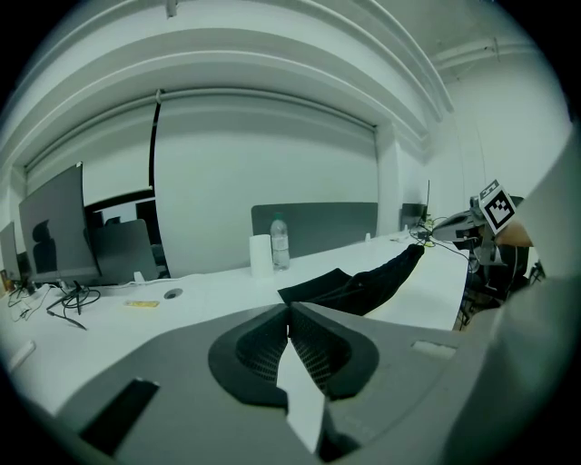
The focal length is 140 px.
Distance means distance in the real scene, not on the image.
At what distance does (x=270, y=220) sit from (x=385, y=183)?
1.218 metres

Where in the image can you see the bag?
(355, 285)

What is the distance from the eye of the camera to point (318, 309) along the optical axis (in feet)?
0.307

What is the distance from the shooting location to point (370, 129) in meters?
1.036

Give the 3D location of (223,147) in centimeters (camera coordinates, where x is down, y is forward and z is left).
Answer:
(-48.0, 64.3, 37.0)

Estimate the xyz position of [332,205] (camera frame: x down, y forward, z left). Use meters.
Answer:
(-0.143, 0.661, -0.208)

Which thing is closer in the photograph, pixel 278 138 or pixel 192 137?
pixel 192 137

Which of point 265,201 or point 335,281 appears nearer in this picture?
point 335,281

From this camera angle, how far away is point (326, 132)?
869 millimetres

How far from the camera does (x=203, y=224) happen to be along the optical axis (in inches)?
26.58

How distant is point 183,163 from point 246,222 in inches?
18.95

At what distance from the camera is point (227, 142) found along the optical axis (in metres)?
0.645

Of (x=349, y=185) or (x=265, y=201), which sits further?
(x=349, y=185)

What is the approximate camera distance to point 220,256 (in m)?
0.736

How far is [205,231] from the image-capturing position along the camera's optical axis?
68.4cm

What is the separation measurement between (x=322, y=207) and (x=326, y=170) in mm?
448

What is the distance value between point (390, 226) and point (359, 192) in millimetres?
464

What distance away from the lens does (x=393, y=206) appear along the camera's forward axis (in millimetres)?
1094
